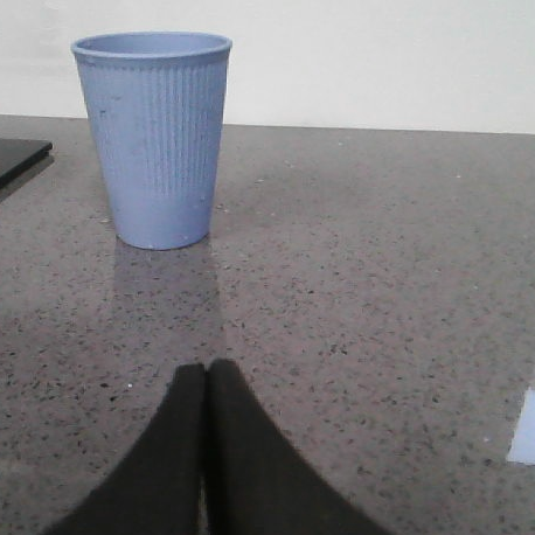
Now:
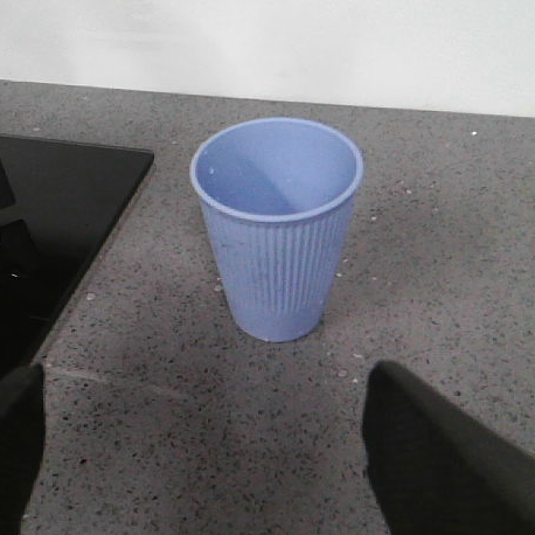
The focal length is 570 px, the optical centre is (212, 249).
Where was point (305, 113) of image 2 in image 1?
hidden
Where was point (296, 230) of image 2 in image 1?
[170, 74]
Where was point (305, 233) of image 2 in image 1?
[180, 80]
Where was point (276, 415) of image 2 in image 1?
[155, 293]
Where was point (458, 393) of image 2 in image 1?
[337, 272]
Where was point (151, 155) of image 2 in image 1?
[48, 143]
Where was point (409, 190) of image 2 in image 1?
[292, 166]
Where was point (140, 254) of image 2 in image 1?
[28, 203]
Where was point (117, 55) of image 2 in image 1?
[25, 81]
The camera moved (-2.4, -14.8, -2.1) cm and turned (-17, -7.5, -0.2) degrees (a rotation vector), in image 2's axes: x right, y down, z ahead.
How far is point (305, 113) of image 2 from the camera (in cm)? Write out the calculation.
Same point in image 1: hidden, so can't triangulate
Estimated depth ≈ 50.1 cm
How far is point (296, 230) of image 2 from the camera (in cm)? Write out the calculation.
Same point in image 1: (170, 74)
Lens distortion: small
With the camera's turn undone = (170, 74) rotated by (17, 7.5, 0.2) degrees = (246, -136)
Parallax in y = -136 - 230 = -366 px
Pixels from centre = -136 - 249 = -385 px
Depth = (focal length × move down - pixels from centre × move ahead) / parallax = (570 × (-14.8) - (-385) × (-2.1)) / (-366) = (-8436 - 808.5) / (-366) = -9244.5 / (-366) = 25.3 cm
